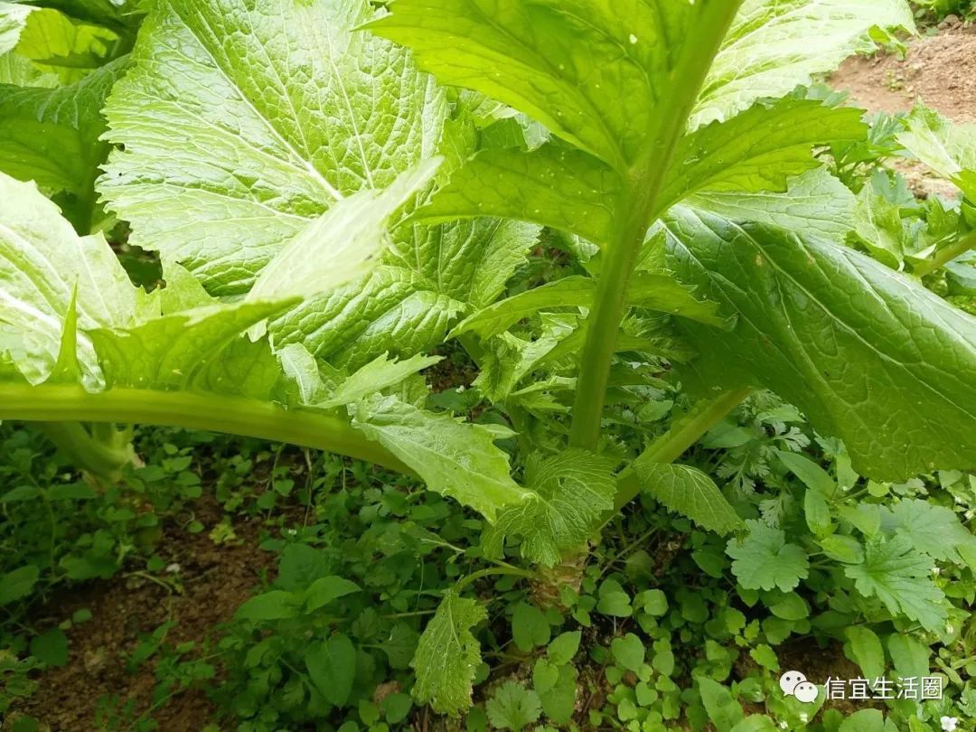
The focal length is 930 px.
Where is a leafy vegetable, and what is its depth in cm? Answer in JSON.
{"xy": [448, 655], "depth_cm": 60.8}
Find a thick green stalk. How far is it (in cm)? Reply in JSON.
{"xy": [641, 215], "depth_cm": 50.3}
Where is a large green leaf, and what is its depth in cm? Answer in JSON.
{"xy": [689, 173], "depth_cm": 49.4}
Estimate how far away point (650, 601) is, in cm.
73.6
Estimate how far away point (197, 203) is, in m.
0.574
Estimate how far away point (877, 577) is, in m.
0.693
